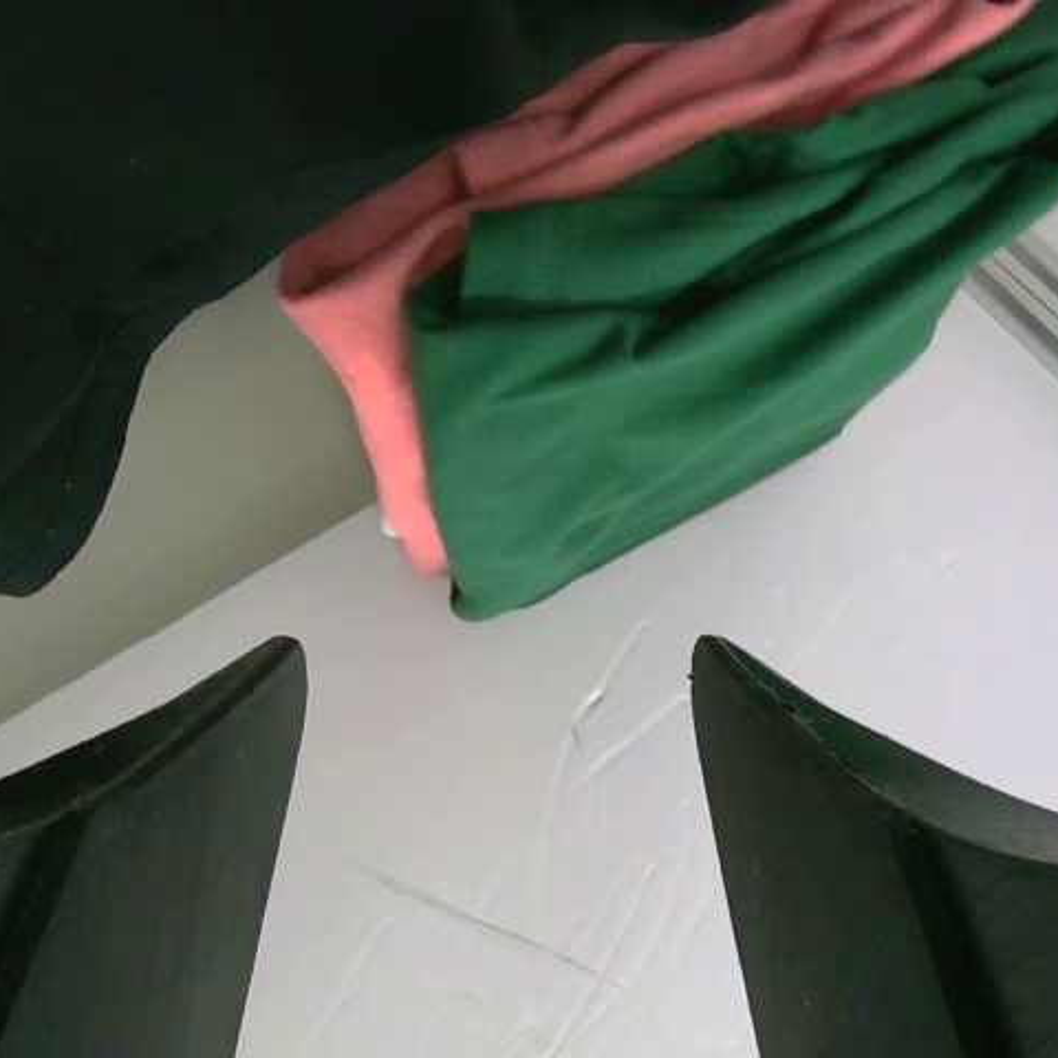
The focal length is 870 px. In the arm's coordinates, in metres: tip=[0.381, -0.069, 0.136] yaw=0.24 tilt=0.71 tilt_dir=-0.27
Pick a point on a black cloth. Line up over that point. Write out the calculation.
Black cloth: pixel (49, 175)
Going straight down, the gripper lands at: (215, 277)
Offset right in the picture ≈ -0.016 m
Offset up in the picture ≈ 0.031 m
Picture right, in the arm's axes = (cos(yaw), sin(yaw)) = (cos(0.24), sin(0.24)) = (0.971, 0.238)
Picture up, in the arm's axes = (-sin(yaw), cos(yaw)) = (-0.238, 0.971)
Move = offset right * picture right + offset up * picture up = -0.016 * (0.971, 0.238) + 0.031 * (-0.238, 0.971) = (-0.023, 0.026) m
Target = tip + move = (0.381, -0.069) + (-0.023, 0.026) = (0.358, -0.043) m
Length of the move = sqrt((-0.023)^2 + 0.026^2) = 0.035 m
Lined up before moving (within 0.02 m)? 0.035 >= 0.02, so no
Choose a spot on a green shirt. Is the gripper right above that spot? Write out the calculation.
Green shirt: pixel (633, 351)
Going straight down, the gripper lands at: (215, 277)
Offset right in the picture ≈ 0.074 m
Offset up in the picture ≈ -0.030 m
Picture right, in the arm's axes = (cos(yaw), sin(yaw)) = (cos(0.24), sin(0.24)) = (0.971, 0.238)
Picture up, in the arm's axes = (-sin(yaw), cos(yaw)) = (-0.238, 0.971)
Move = offset right * picture right + offset up * picture up = 0.074 * (0.971, 0.238) + (-0.030) * (-0.238, 0.971) = (0.079, -0.012) m
Target = tip + move = (0.381, -0.069) + (0.079, -0.012) = (0.460, -0.081) m
Length of the move = sqrt(0.079^2 + (-0.012)^2) = 0.080 m
Lined up (within 0.02 m)? 0.080 >= 0.02, so no
